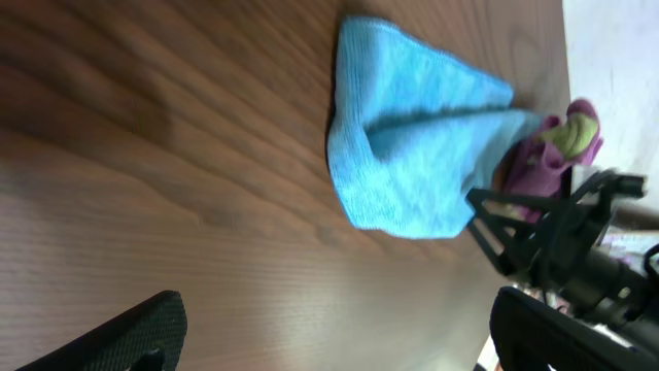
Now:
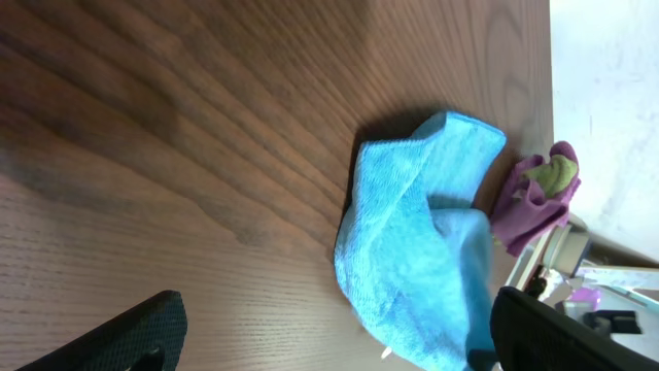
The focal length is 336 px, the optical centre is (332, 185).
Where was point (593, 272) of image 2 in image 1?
[621, 239]
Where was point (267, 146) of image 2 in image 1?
[225, 113]
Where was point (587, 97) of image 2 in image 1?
[606, 47]
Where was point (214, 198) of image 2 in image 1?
[167, 175]
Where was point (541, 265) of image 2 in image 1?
hidden
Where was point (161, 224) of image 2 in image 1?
[103, 208]
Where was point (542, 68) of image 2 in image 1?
[552, 17]
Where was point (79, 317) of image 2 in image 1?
[15, 320]
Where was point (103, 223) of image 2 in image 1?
[24, 209]
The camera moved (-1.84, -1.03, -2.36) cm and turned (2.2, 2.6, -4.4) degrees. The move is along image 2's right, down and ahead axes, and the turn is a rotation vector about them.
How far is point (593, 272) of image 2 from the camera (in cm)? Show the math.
In image 1: (621, 239)
Lens distortion: small
Corrected for the turn = (621, 239) rotated by (-2.2, -2.6, 4.4) degrees = (592, 271)
Shift in x = 592 - 593 = -1 px, too small to triangulate
Depth ≈ 125.6 cm
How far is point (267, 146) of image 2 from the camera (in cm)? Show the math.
In image 1: (225, 113)
Lens distortion: small
Corrected for the turn = (225, 113) rotated by (-2.2, -2.6, 4.4) degrees = (214, 117)
Shift in x = 214 - 267 = -53 px
Pixels from centre = 214 - 332 = -118 px
Depth = (focal length · move right - pixels from centre · move ahead) / shift = (336 · (-1.84) - (-118) · (-2.36)) / (-53) = (-618.24 - 278.48) / (-53) = -896.72 / (-53) = 16.9 cm
